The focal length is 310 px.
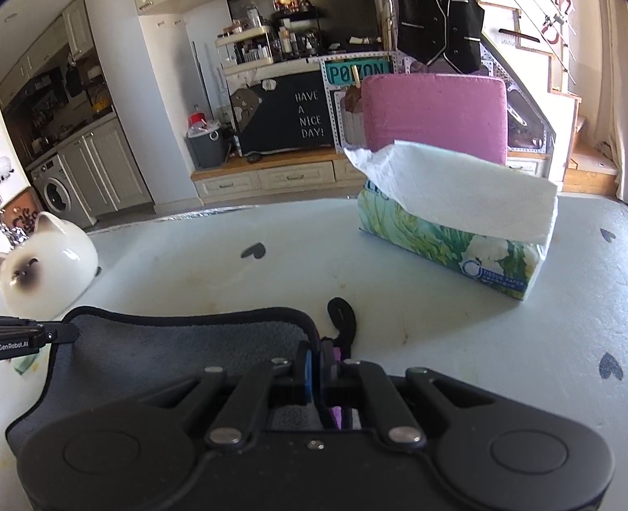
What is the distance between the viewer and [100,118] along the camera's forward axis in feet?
5.548

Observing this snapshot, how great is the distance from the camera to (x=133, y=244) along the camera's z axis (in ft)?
1.275

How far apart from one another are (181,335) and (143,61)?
202.5 centimetres

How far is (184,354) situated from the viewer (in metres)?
0.192

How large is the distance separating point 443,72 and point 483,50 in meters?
0.289

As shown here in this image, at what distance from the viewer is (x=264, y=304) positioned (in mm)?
257

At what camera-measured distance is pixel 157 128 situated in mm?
1733

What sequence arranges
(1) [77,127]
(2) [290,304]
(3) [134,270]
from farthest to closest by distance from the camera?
(1) [77,127] → (3) [134,270] → (2) [290,304]

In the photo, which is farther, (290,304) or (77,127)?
(77,127)

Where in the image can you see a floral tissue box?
(453, 233)

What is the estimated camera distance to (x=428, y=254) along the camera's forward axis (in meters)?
0.254

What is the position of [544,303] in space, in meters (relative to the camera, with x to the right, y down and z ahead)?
(0.192, 0.037, 0.199)

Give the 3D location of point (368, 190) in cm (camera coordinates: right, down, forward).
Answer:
(4.8, -5.8, 26.2)

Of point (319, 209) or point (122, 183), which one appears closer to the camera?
point (319, 209)

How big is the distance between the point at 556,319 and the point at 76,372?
16.00 inches

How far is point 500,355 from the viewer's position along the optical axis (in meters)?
0.178

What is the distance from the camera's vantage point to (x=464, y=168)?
0.709 feet

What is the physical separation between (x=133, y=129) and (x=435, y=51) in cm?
195.9
